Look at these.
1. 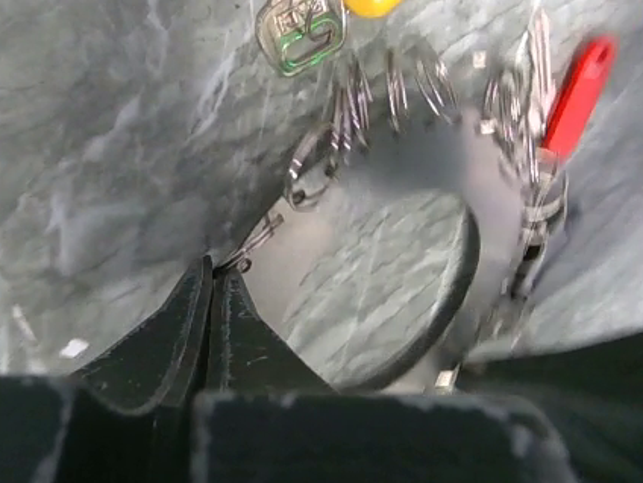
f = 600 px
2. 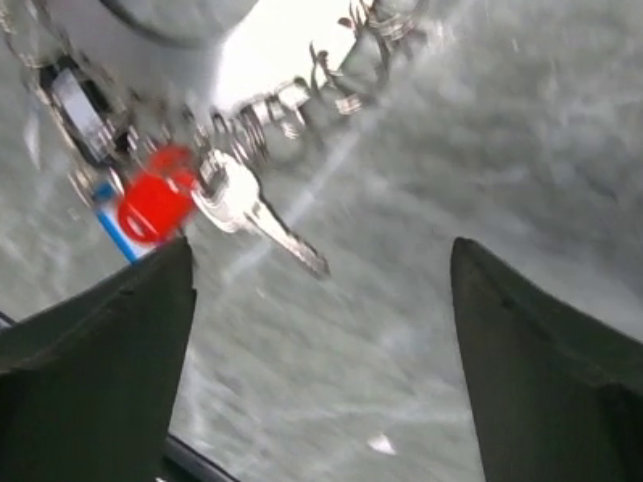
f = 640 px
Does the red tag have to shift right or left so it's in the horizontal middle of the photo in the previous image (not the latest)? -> Left.
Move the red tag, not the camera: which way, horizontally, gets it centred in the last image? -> Right.
